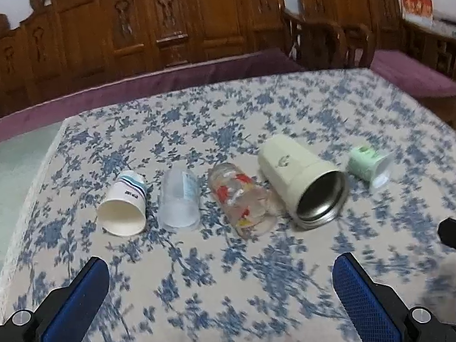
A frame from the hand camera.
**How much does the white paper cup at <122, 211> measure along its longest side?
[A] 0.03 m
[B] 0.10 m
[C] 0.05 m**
B

